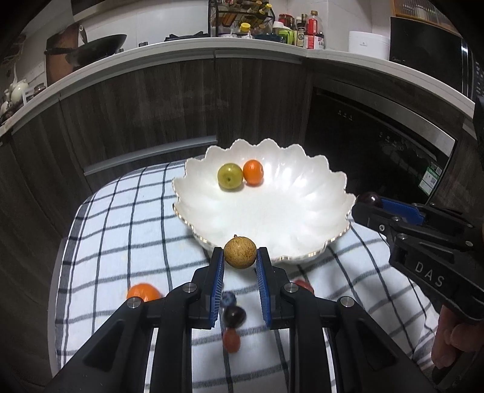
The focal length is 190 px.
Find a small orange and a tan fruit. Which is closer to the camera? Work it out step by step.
Small orange: at (252, 172), depth ≈ 33.9 cm
Tan fruit: at (240, 251), depth ≈ 11.0 cm
Depths: 11.0 < 33.9
Answer: tan fruit
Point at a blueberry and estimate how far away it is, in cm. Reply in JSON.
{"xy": [227, 298], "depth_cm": 19.5}
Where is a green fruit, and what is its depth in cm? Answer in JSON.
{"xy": [230, 176], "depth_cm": 32.5}
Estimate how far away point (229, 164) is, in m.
0.331
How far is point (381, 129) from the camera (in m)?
0.392
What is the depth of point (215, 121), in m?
0.645
